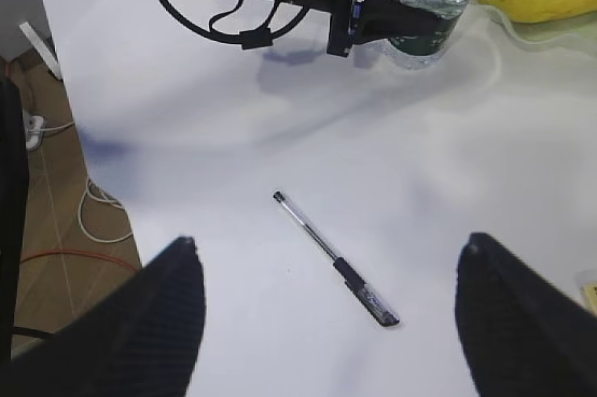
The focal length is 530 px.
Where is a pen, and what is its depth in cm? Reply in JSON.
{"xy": [364, 293], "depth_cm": 42.5}
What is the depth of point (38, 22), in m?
1.67
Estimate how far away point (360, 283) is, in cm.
42.9
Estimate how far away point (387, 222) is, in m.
0.46
